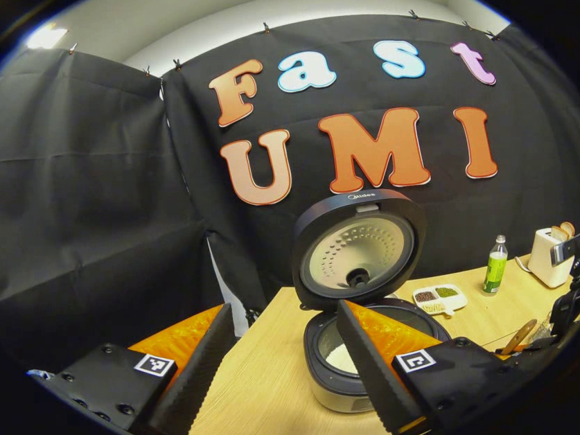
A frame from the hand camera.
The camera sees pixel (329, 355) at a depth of 34 centimetres.
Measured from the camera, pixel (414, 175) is 65 centimetres away.
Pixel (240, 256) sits 110 centimetres from the camera.
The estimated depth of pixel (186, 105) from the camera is 91 centimetres.
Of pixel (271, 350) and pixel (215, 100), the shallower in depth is pixel (271, 350).
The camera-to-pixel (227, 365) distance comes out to 43 centimetres.
